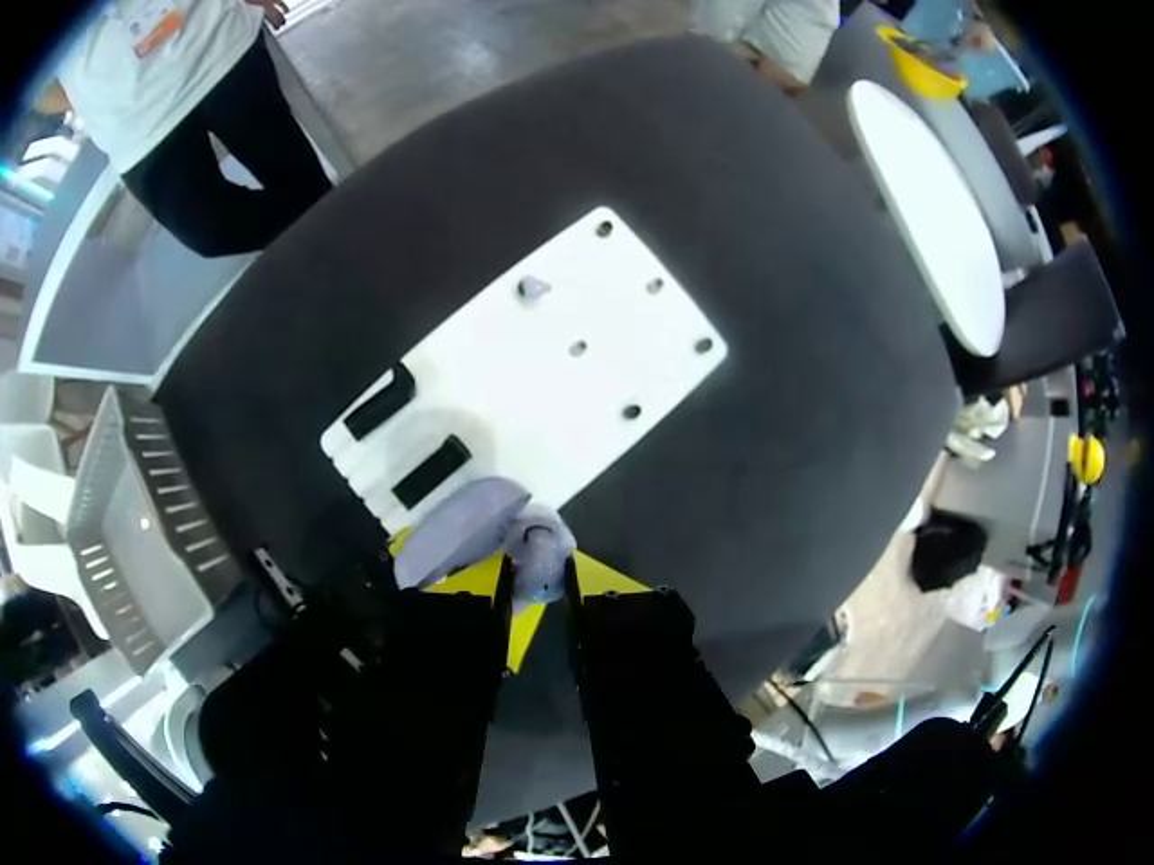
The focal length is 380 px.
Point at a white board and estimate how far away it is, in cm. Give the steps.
Pixel: (534, 379)
Edges: (456, 313), (593, 479)
Size in pixels = sqrt((593 - 456)^2 + (479 - 313)^2) = 215 px
Actual size: about 15.7 cm
Depth = focal length * actual size / size in pixels = 380 * 15.7 / 215 = 27.7 cm
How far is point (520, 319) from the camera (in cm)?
26.9
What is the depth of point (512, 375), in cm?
26.9
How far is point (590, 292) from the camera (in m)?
0.273
